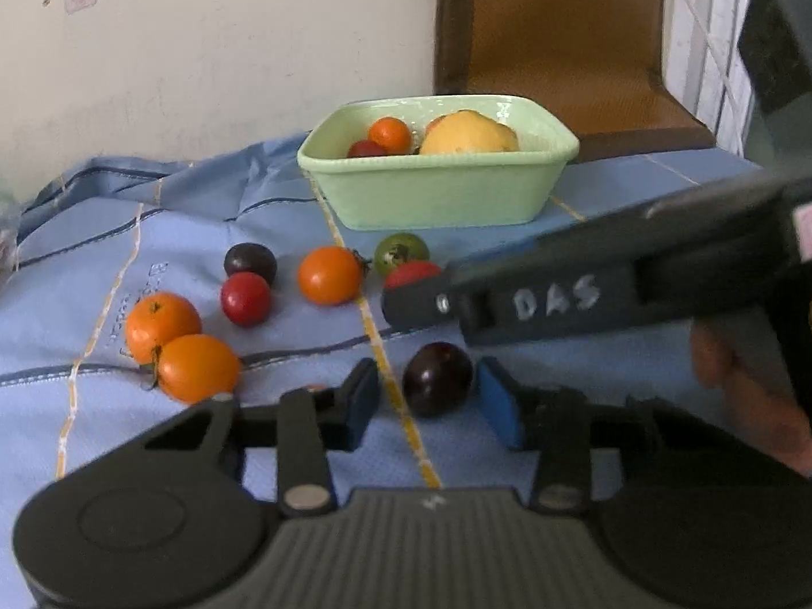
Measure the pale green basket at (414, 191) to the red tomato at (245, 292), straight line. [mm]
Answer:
110
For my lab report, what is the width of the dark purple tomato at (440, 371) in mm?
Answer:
26
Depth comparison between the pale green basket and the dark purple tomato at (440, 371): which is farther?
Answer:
pale green basket
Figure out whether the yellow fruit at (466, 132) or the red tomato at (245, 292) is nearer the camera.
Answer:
red tomato
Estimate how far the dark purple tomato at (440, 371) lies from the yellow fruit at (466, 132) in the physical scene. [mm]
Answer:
153
